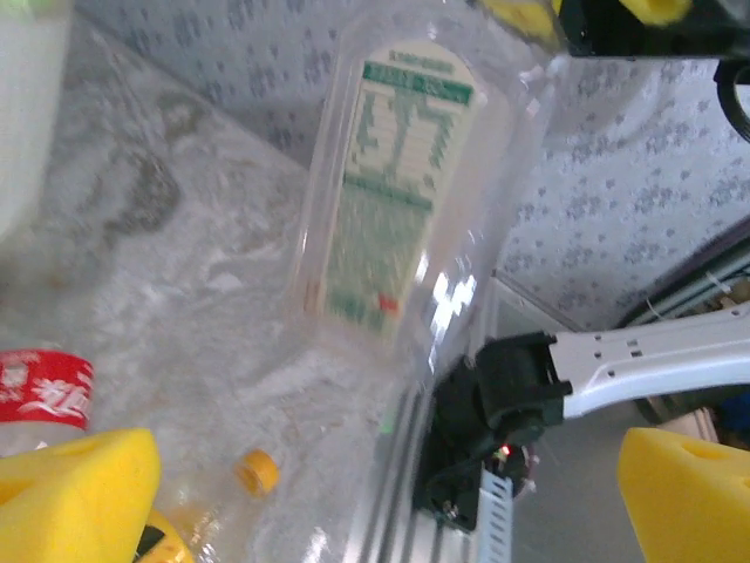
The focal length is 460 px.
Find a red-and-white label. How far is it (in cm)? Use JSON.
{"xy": [45, 384], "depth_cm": 27.0}
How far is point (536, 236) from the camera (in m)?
0.687
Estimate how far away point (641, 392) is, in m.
0.386
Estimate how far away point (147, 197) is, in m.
0.460
